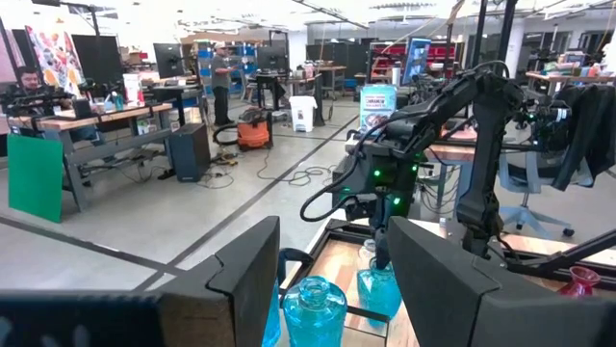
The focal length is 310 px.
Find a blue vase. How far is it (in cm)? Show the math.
Position in the image: (315, 299)
Edges: (284, 311), (346, 311)
Apparent size = 346 - 284 = 62 px
Actual size ≈ 6.6 cm
Distance = focal length · actual size / apparent size = 310 · 6.6 / 62 = 33.0 cm
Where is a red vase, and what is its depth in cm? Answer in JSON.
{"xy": [584, 278], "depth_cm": 55.2}
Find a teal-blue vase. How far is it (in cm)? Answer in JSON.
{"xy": [377, 285], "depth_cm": 54.1}
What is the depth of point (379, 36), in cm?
538.6
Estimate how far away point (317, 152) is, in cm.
458.7
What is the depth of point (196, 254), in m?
2.271
